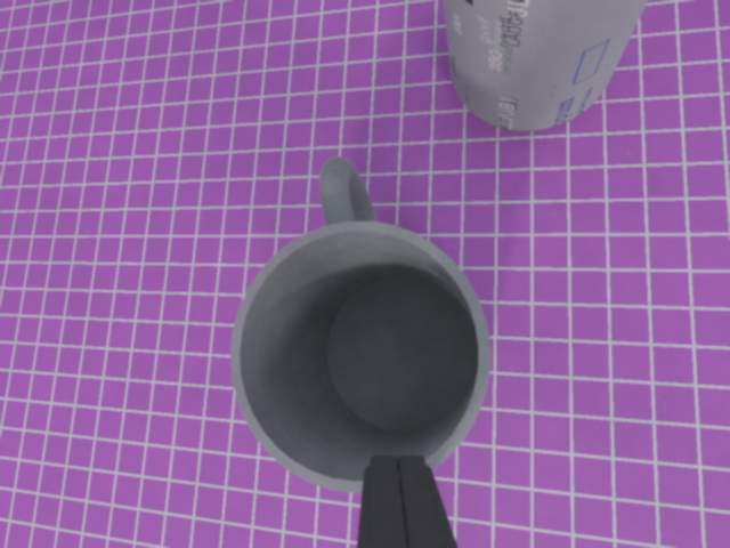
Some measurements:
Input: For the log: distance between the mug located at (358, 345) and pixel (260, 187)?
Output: 0.099 meters
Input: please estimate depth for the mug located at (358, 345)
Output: 0.221 meters
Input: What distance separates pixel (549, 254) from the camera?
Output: 0.212 meters
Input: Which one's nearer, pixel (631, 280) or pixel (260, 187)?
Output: Pixel (631, 280)
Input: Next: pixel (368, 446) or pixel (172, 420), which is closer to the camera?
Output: Pixel (368, 446)
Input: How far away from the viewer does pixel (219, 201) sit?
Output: 0.256 meters
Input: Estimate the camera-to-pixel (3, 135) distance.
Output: 0.300 meters
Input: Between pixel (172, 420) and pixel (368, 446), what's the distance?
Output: 0.121 meters
